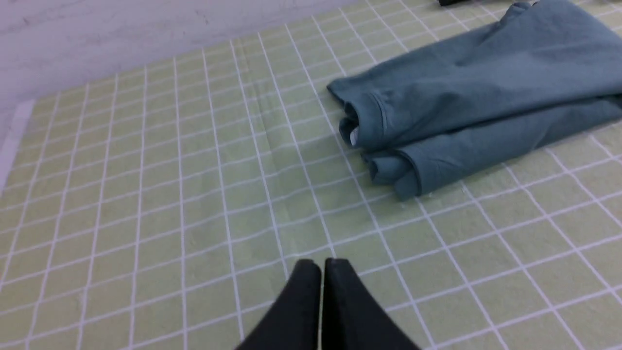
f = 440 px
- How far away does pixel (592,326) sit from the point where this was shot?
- ~31.9 cm.
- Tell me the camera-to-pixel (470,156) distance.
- ~41.6 cm.
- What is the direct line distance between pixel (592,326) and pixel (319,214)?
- ~24.0 cm.
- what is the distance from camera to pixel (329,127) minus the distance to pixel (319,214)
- ~9.3 cm.
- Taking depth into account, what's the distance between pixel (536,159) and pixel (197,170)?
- ~36.7 cm.
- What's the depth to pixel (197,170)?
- ~51.8 cm.
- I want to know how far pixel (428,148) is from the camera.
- ~41.7 cm.
